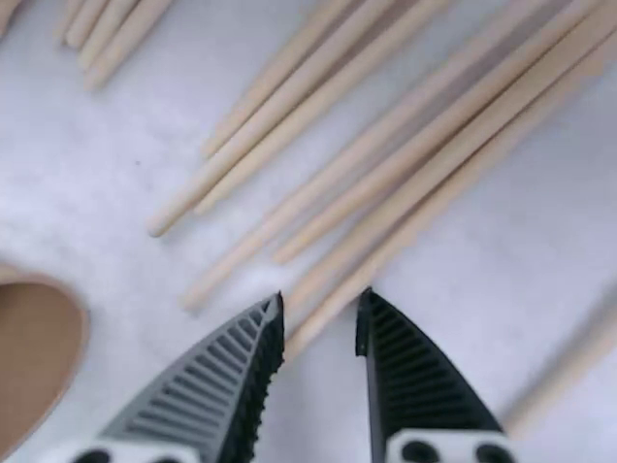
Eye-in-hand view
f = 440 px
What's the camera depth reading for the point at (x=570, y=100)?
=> 11.5cm
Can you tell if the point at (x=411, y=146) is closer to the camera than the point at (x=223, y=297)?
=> yes
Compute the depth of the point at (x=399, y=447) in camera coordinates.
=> 7.6cm
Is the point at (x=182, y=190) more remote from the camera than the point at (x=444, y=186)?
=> yes
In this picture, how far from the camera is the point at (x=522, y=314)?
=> 12.8cm
